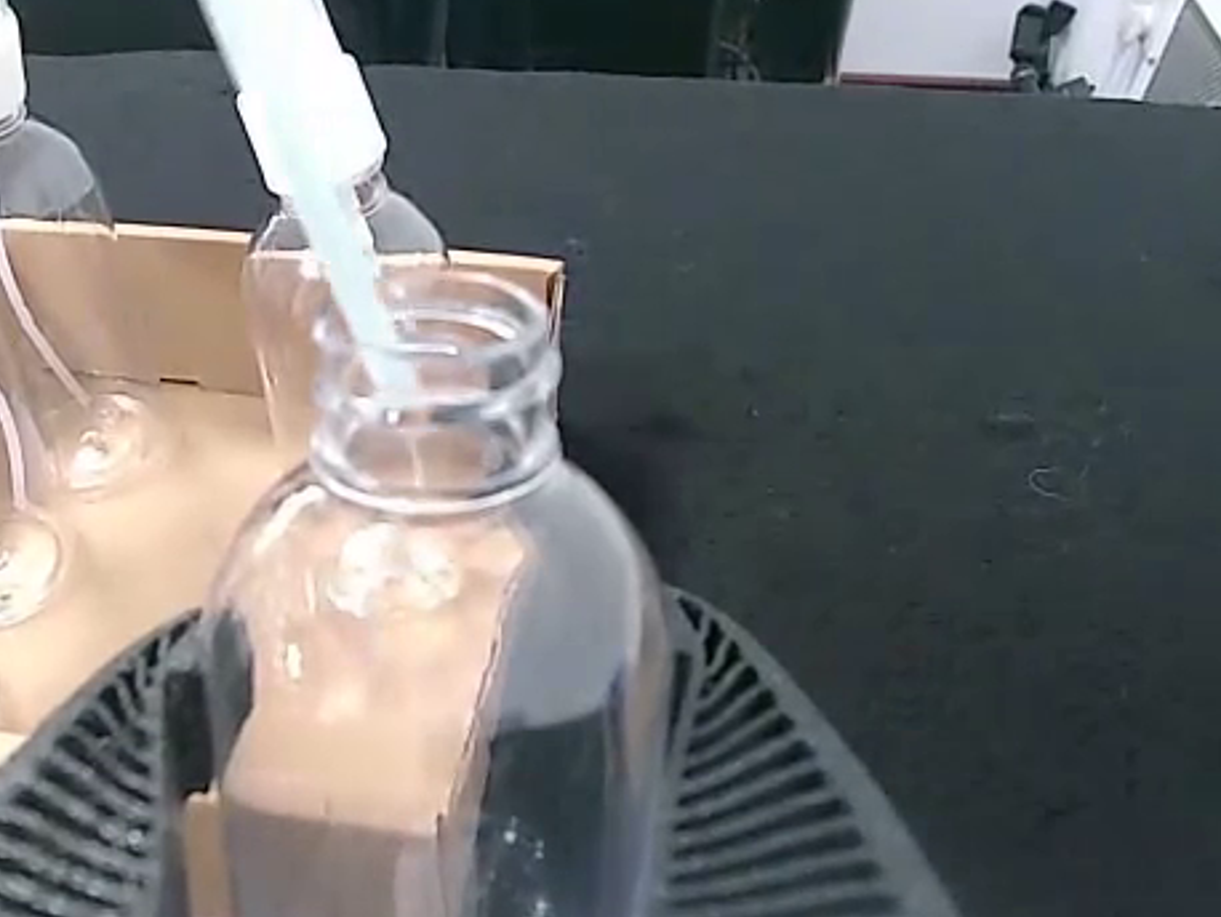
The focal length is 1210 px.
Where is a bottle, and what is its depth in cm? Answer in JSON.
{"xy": [438, 657], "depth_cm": 10.4}
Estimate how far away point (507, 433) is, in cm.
10.1
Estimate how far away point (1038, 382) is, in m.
0.31
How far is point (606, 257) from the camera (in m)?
0.36
